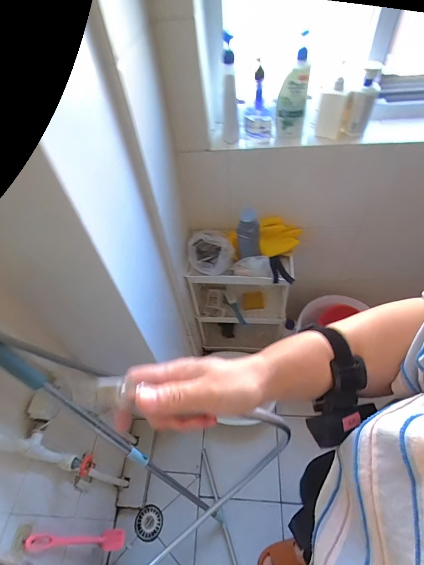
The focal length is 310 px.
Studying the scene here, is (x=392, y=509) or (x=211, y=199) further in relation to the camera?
(x=211, y=199)

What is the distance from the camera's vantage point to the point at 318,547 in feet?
0.876

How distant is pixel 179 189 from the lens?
1.048 metres

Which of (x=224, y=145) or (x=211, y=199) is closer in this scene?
(x=224, y=145)

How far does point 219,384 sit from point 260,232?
2.711 ft

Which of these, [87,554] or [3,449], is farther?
[87,554]

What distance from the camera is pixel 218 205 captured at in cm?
107.3

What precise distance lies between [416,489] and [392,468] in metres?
0.023

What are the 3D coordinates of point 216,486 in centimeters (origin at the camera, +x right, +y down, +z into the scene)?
(1.7, 78.2, 116.7)

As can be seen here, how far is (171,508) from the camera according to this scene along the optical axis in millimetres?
1156

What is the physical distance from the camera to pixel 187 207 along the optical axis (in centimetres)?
108.7

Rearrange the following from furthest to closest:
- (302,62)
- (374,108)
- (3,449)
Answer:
1. (374,108)
2. (302,62)
3. (3,449)

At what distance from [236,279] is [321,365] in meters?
0.734

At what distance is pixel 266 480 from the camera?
1.145m

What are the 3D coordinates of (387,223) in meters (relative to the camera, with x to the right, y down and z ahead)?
(0.669, -0.227, 1.165)

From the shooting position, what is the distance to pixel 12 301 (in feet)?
2.202

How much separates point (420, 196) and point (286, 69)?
2.057 feet

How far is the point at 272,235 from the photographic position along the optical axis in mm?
1035

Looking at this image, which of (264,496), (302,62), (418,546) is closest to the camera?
(418,546)

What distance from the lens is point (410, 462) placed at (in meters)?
0.195

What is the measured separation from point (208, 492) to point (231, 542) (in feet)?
0.539

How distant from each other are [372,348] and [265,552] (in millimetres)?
1111

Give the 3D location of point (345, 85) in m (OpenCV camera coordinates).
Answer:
(0.350, -0.515, 0.798)
